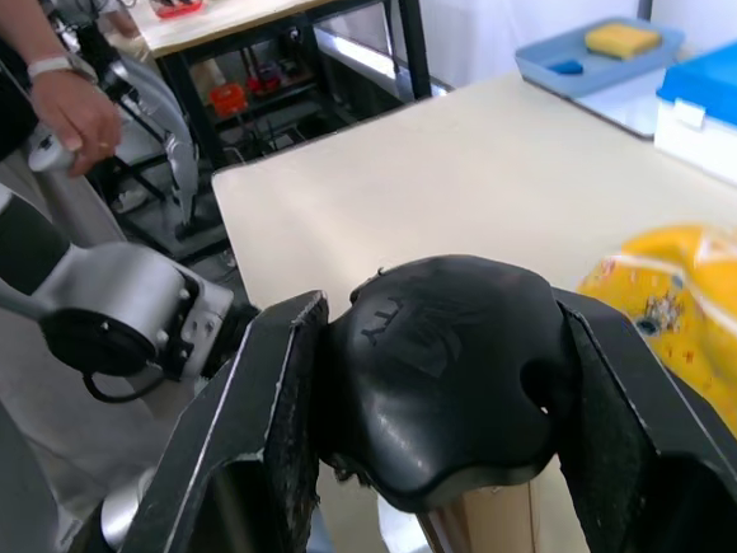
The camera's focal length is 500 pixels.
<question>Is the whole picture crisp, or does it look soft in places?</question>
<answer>It looks soft and slightly blurry in places, especially towards the background.</answer>
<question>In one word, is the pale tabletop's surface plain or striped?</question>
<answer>Plain</answer>
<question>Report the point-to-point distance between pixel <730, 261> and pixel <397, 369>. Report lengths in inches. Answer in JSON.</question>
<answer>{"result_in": 9.5}</answer>
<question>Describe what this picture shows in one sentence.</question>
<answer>A gripper holds a shiny black object over a pale table, with a yellow packet, a blue tray and a person's hand also in view.</answer>
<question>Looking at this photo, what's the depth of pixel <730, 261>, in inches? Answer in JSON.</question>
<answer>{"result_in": 9.3}</answer>
